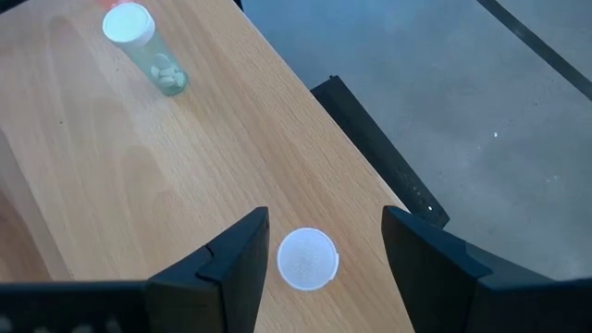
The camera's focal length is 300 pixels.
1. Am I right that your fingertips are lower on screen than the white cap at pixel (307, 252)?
No.
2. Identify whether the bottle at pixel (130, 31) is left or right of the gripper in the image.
Looks like left.
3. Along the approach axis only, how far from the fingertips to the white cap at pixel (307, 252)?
Approx. 0.5 inches.
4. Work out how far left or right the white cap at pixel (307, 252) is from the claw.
Estimate: 0.3 inches to the left.
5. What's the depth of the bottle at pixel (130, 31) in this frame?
It's about 6.4 inches away.
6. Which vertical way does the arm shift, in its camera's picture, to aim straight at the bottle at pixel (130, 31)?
Go up.
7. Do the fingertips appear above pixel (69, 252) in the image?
Yes.
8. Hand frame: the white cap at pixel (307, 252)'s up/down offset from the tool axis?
About 1.0 inches down.
